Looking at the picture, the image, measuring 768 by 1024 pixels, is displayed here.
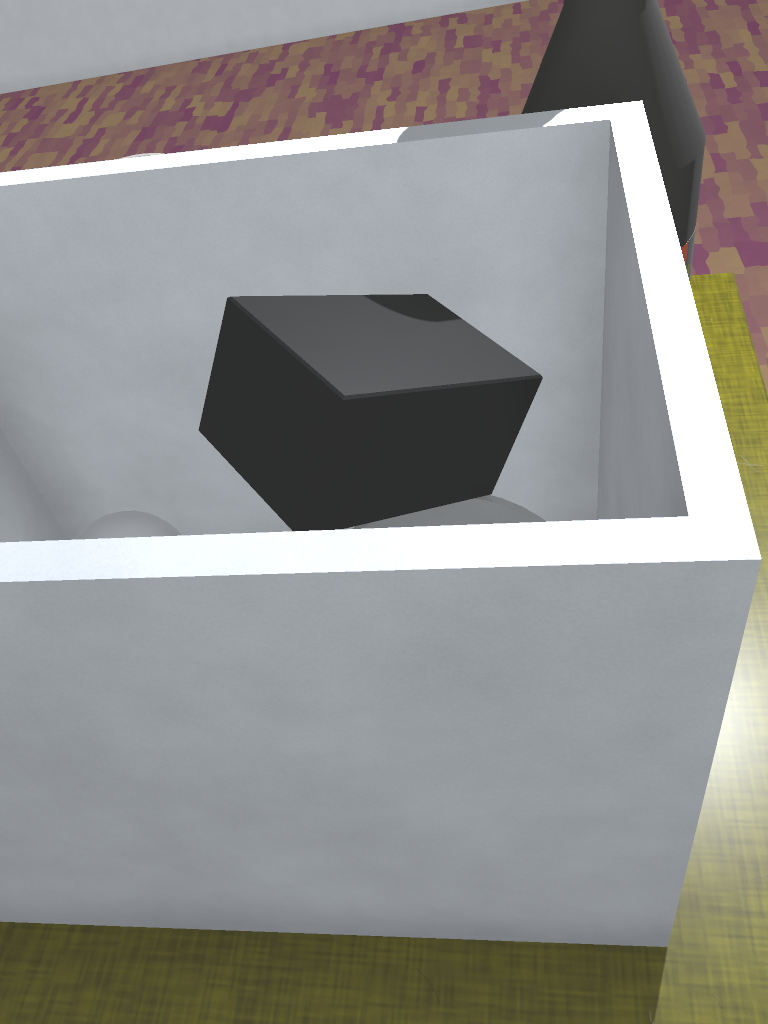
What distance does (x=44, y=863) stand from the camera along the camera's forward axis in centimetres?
31.6

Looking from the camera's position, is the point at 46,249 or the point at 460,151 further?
the point at 46,249

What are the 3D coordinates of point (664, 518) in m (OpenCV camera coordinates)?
(0.055, 0.001, 0.177)

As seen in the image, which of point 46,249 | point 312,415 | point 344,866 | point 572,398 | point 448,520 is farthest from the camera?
point 572,398

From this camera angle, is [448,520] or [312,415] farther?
[448,520]

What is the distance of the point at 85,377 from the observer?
1.304 ft

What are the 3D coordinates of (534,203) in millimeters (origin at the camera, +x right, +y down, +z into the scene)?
(54, -110, 320)

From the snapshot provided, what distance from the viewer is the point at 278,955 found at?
0.344 m

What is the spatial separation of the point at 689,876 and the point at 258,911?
0.163 meters

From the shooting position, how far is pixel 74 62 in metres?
3.443

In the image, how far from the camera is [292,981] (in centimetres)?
33.7

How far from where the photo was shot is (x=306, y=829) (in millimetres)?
275

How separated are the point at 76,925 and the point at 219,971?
0.214 ft

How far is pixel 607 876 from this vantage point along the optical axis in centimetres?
28.3

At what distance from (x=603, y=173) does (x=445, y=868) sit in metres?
0.239

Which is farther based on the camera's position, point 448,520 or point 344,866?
point 448,520

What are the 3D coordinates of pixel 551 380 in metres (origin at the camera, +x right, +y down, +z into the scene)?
(0.070, -0.055, 0.377)

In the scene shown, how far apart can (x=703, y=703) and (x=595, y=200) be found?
0.190 m

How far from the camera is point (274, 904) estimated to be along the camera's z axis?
1.073ft

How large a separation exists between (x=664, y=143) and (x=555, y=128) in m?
0.054

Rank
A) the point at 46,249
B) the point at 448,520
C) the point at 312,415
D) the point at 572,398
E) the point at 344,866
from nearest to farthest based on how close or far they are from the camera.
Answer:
1. the point at 312,415
2. the point at 344,866
3. the point at 448,520
4. the point at 46,249
5. the point at 572,398

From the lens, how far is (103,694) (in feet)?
0.737

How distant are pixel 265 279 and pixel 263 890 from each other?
228mm
